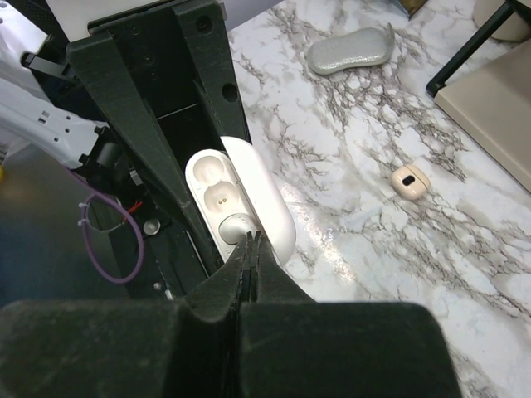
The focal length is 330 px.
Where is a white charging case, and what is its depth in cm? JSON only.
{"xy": [233, 184], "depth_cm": 15.8}
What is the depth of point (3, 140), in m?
0.68
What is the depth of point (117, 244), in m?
0.56
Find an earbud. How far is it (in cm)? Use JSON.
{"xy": [235, 227], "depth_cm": 15.1}
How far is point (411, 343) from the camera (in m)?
0.03
